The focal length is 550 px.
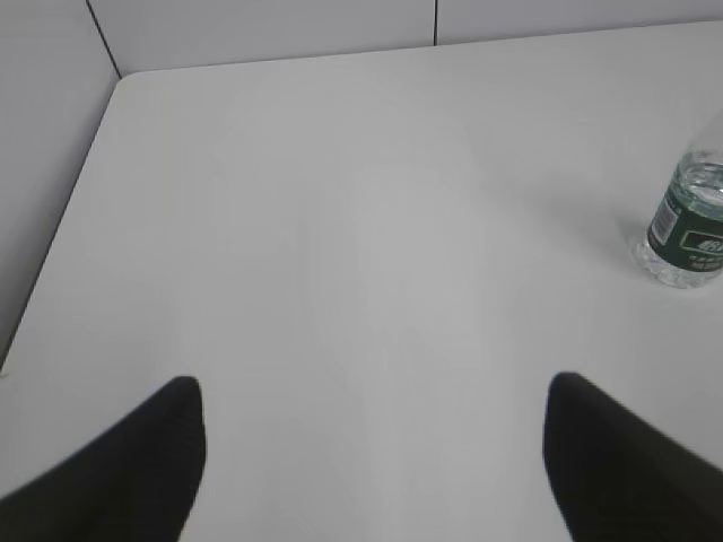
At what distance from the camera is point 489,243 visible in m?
0.47

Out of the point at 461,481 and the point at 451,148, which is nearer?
the point at 461,481

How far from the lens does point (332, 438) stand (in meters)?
0.37

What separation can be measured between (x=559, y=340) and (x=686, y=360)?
0.08 m

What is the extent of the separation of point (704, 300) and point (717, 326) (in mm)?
23

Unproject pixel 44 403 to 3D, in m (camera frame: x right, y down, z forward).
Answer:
(-0.230, 0.110, 0.408)

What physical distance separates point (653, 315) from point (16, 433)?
46.5 cm

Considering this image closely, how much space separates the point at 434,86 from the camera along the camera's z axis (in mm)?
635

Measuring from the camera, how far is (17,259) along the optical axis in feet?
1.67

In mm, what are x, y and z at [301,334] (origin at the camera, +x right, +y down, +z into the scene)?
(-47, 63, 428)

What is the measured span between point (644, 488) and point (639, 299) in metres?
0.39

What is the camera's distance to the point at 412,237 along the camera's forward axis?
1.589 ft

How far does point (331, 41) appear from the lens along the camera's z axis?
0.69m

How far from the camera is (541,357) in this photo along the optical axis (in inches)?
15.65

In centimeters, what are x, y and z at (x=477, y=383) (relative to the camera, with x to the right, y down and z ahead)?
(8.1, 9.1, 38.8)

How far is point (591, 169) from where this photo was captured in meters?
0.52

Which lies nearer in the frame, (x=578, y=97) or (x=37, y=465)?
(x=37, y=465)

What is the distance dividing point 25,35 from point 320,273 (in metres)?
0.37

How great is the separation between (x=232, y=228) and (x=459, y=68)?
0.34 metres

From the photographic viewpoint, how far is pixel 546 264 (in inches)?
17.80
